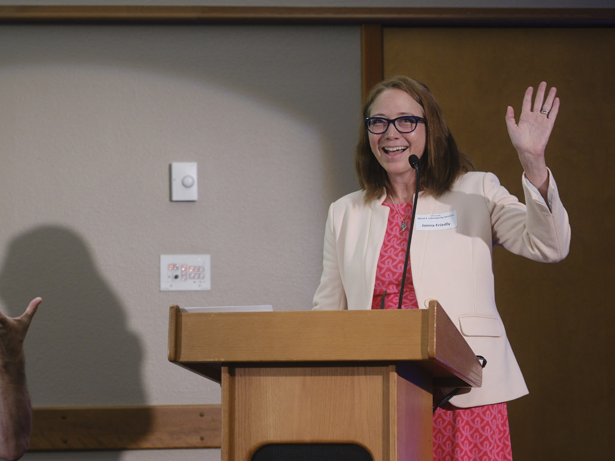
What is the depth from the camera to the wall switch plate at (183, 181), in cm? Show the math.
Edge pixels: (183, 162), (183, 201)
Physical size across the view ≈ 12.2 cm
Size in the image = 201 − 162 = 39 px
Focal length ≈ 2520 px
Distance from the camera = focal length × physical size ÷ size in the image = 2520 × 12.2 ÷ 39 = 788.3 cm
